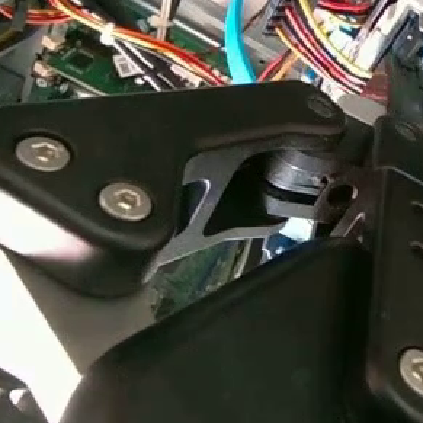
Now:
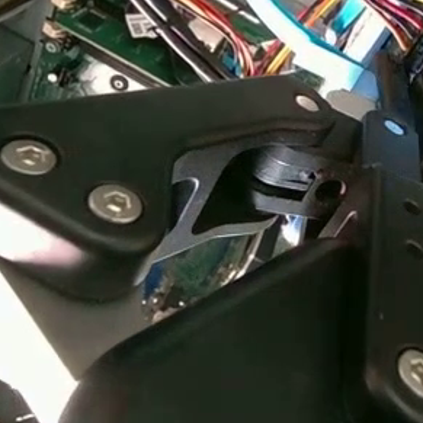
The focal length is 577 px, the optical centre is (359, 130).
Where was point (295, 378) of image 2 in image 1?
on the gripper
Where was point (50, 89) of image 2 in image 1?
hidden
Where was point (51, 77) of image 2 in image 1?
hidden
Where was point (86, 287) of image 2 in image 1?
on the gripper
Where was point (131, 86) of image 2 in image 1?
hidden
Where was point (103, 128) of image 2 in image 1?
on the gripper
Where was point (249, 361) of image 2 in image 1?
on the gripper
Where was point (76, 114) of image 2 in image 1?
on the gripper
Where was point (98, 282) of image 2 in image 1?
on the gripper
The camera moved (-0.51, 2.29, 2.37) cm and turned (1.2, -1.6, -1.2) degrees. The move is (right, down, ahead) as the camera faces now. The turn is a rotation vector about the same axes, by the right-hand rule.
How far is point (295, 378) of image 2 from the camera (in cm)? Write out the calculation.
Match in image 1: it moves with the camera, so can't triangulate
Estimated depth ≈ 6.6 cm
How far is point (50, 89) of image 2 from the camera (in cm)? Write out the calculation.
Match in image 1: hidden, so can't triangulate
Estimated depth ≈ 36.1 cm
